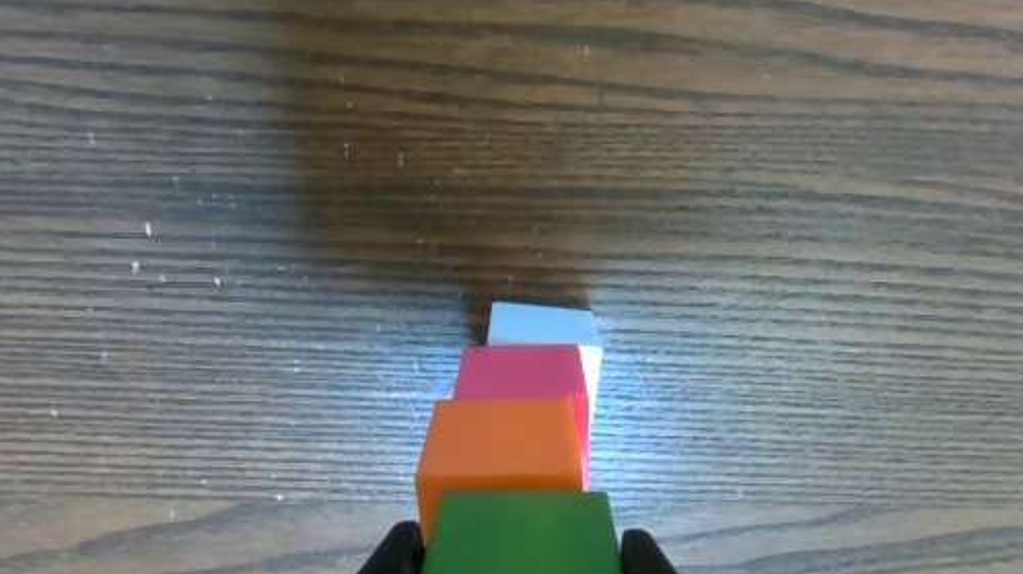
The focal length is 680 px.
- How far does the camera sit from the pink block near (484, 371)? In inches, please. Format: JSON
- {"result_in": 5.2}
